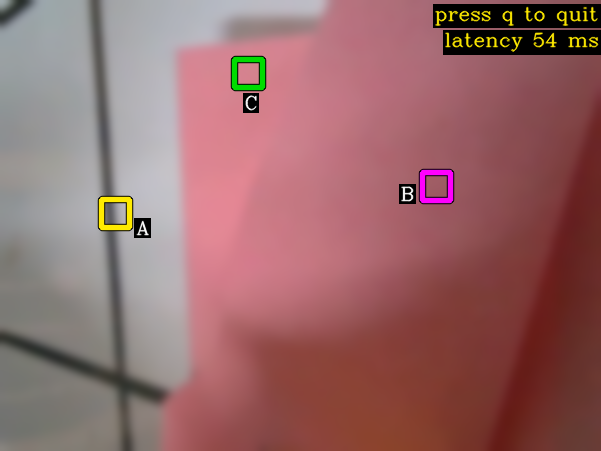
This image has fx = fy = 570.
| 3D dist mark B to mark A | 81 mm |
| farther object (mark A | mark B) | mark A |
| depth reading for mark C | 92 mm |
